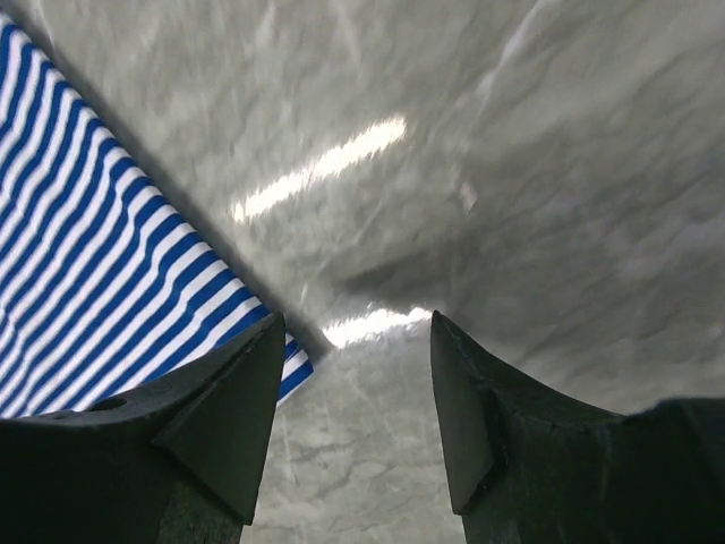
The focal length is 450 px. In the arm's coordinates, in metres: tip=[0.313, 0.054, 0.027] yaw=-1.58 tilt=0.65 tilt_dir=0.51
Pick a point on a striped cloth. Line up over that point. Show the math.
Striped cloth: pixel (117, 295)
Where the gripper would land: (371, 309)
Error right in the image: about -0.120 m
Error up in the image: about -0.008 m, ignoring height (the point only appears above the landing spot because of the viewpoint)
Image right, in the arm's axes = (cos(yaw), sin(yaw)) = (cos(-1.58), sin(-1.58)) = (-0.009, -1.000)
Image up, in the arm's axes = (-sin(yaw), cos(yaw)) = (1.000, -0.009)
Move = error right * image right + error up * image up = -0.120 * (-0.009, -1.000) + (-0.008) * (1.000, -0.009) = (-0.007, 0.120) m
Goal = tip + move = (0.313, 0.054) + (-0.007, 0.120) = (0.306, 0.174) m
Length of the move = sqrt((-0.007)^2 + 0.120^2) = 0.120 m
Lined up before moving (within 0.02 m)? 0.120 >= 0.02, so no
